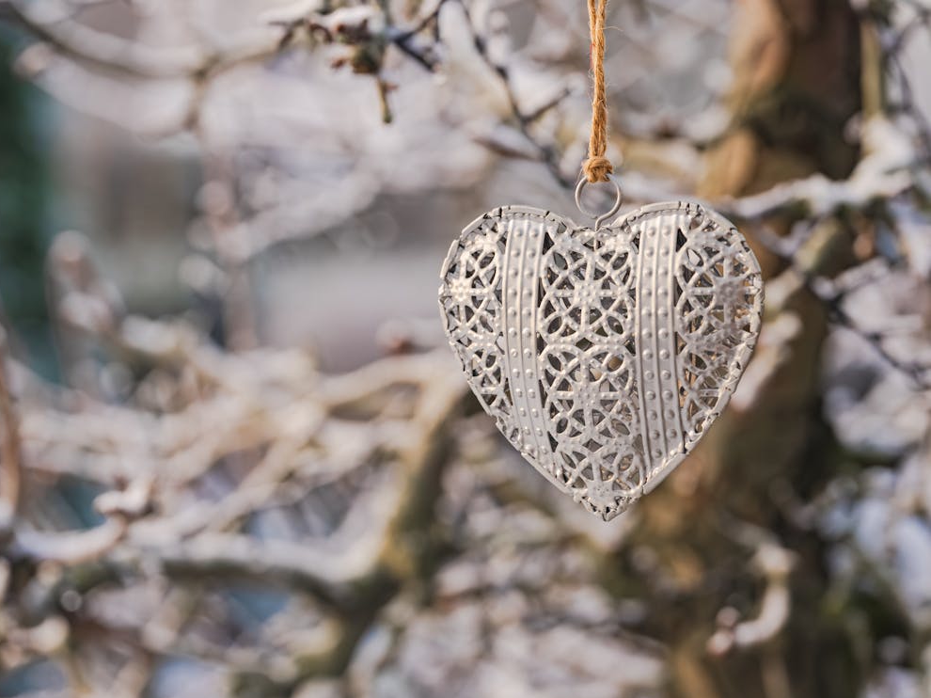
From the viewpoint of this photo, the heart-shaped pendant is 0.399 meters away.
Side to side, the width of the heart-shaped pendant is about 0.077 meters.
